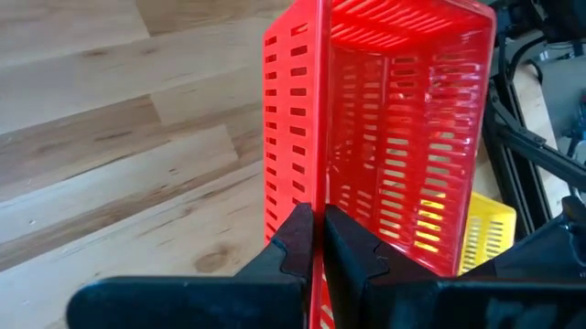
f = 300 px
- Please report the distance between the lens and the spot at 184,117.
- I'd say 10.0 inches.
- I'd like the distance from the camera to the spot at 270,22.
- The spot at 270,22 sits about 11.6 inches away.
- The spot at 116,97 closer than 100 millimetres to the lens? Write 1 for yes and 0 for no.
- 0
